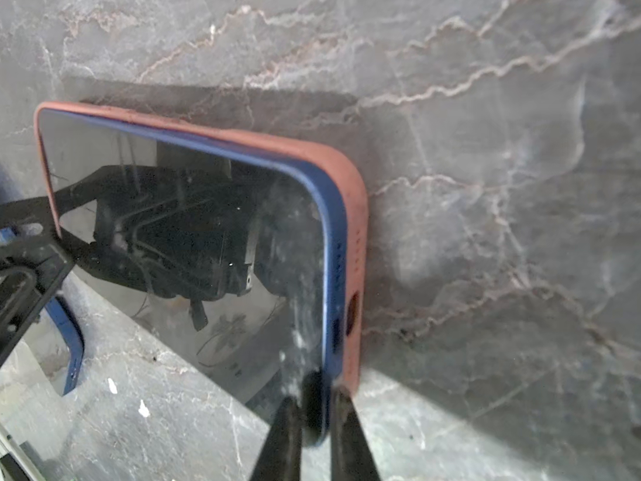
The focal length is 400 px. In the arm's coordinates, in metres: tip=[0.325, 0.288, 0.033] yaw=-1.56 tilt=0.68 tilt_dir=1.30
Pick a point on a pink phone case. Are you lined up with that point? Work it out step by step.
Pink phone case: at (311, 153)
Where the gripper would land, going straight down: (313, 414)
Offset right in the image ≈ -0.008 m
Offset up in the image ≈ 0.058 m
Image right, in the arm's axes = (cos(yaw), sin(yaw)) = (cos(-1.56), sin(-1.56)) = (0.011, -1.000)
Image up, in the arm's axes = (-sin(yaw), cos(yaw)) = (1.000, 0.011)
Move = offset right × image right + offset up × image up = -0.008 × (0.011, -1.000) + 0.058 × (1.000, 0.011) = (0.058, 0.009) m
Goal = tip + move = (0.325, 0.288) + (0.058, 0.009) = (0.383, 0.297) m
Length of the move = √(0.058² + 0.009²) = 0.059 m
Lined up (within 0.02 m)? 0.059 ≥ 0.02, so no
